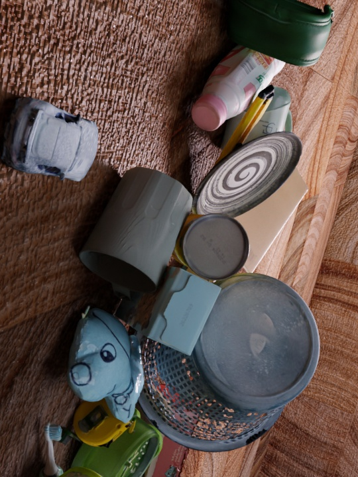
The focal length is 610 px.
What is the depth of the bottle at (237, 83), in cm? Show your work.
Opposite edges: (264, 54), (195, 124)
True size across the view: about 12.7 cm
Apparent size = sqrt((264 - 195)^2 + (124 - 54)^2) = 98 px
Depth = focal length * true size / apparent size = 610 * 12.7 / 98 = 79.1 cm
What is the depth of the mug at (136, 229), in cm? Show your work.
Opposite edges: (167, 175), (113, 285)
True size across the view: about 12.8 cm
Apparent size = sqrt((167 - 113)^2 + (285 - 175)^2) = 123 px
Depth = focal length * true size / apparent size = 610 * 12.8 / 123 = 63.5 cm
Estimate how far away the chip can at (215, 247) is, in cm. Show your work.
Opposite edges: (174, 248), (249, 248)
True size across the view: about 8.8 cm
Apparent size = 249 - 174 = 75 px
Depth = focal length * true size / apparent size = 610 * 8.8 / 75 = 71.6 cm
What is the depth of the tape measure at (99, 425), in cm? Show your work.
Opposite edges: (72, 423), (133, 423)
True size across the view: about 7.1 cm
Apparent size = 133 - 72 = 61 px
Depth = focal length * true size / apparent size = 610 * 7.1 / 61 = 71.0 cm
